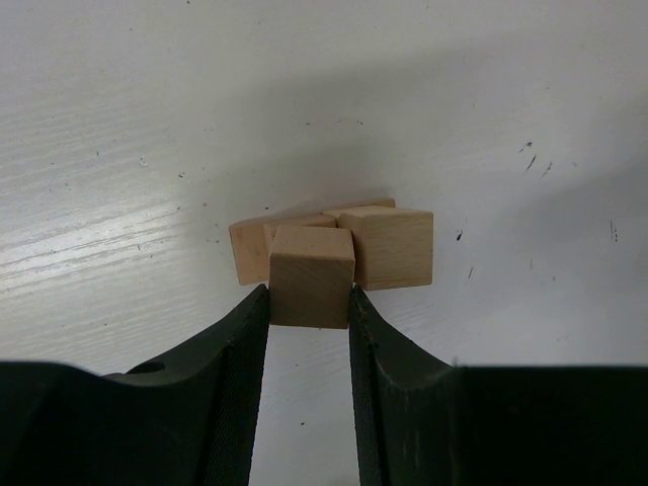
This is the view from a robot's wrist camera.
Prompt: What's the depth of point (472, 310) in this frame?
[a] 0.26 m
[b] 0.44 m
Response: a

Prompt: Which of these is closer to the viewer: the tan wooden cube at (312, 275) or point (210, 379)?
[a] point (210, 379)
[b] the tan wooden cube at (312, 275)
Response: a

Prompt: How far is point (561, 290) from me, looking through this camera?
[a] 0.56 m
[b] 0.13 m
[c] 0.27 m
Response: c

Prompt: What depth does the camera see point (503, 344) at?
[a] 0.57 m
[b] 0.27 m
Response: b

